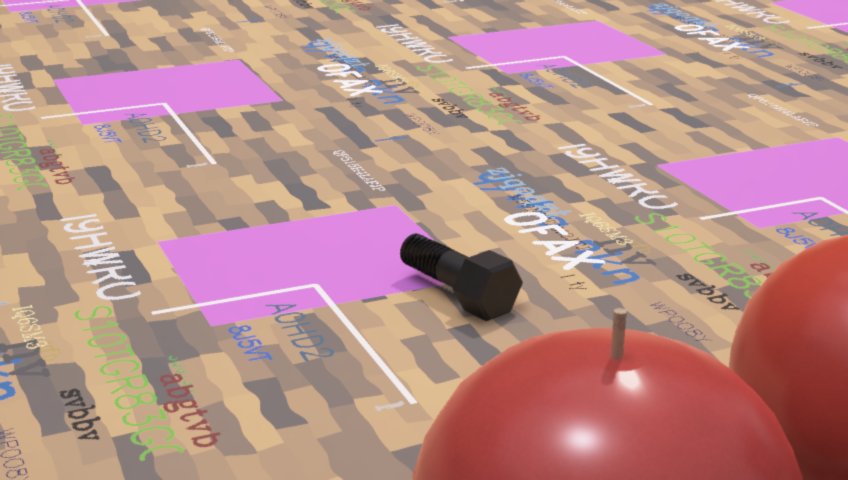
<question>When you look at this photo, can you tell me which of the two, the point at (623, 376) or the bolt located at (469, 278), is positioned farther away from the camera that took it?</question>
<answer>The more distant is the bolt located at (469, 278).</answer>
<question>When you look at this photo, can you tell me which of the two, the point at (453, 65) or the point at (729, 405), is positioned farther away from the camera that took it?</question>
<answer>The more distant is the point at (453, 65).</answer>
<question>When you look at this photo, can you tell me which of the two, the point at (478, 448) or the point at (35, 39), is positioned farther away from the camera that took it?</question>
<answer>The more distant is the point at (35, 39).</answer>
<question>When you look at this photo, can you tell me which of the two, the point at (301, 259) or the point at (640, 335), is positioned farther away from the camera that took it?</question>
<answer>The more distant is the point at (301, 259).</answer>
